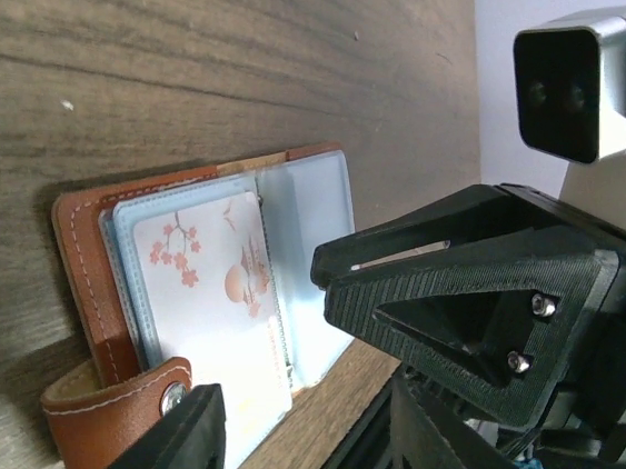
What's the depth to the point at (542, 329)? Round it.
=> 13 cm
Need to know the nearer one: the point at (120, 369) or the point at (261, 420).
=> The point at (120, 369)
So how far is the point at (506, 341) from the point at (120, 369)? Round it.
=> 12 cm
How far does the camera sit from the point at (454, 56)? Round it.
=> 50 cm
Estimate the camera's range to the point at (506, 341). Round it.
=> 14 cm
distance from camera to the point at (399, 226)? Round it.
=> 16 cm
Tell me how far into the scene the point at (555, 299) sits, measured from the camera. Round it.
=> 13 cm
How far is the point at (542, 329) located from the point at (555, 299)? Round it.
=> 1 cm
